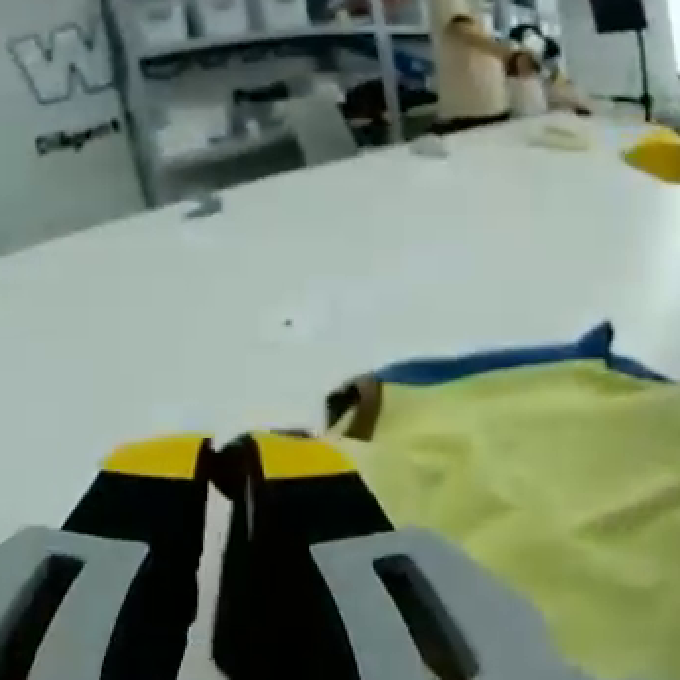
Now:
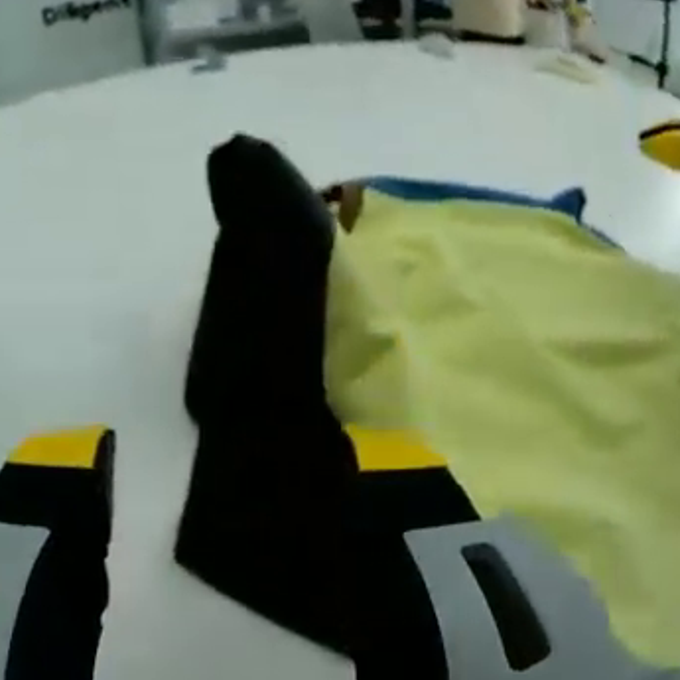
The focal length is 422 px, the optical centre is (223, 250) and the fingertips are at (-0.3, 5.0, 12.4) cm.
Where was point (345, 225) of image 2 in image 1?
[364, 434]
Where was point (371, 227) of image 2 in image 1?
[392, 428]
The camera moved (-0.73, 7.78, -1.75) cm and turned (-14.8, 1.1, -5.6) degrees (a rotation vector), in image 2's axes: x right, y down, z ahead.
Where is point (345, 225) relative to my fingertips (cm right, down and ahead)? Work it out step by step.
Match in image 1: (364, 434)
Lens distortion: too large to triangulate
Estimated depth ≈ 28.9 cm
Right of the camera ≈ 8.7 cm
Down from the camera ≈ -1.7 cm
Offset = (right, down, depth) - fingertips = (8.7, -1.7, 28.9) - (-0.3, 5.0, 12.4) = (9.0, -6.7, 16.5) cm
Would closing now pinch that exact spot? no
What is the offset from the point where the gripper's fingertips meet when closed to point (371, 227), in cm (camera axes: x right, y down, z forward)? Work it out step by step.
Match in image 1: (392, 428)
Lens distortion: too large to triangulate
Estimated depth ≈ 28.6 cm
Right of the camera ≈ 10.5 cm
Down from the camera ≈ -1.6 cm
Offset = (right, down, depth) - fingertips = (10.5, -1.6, 28.6) - (-0.3, 5.0, 12.4) = (10.8, -6.6, 16.2) cm
Would closing now pinch that exact spot? no
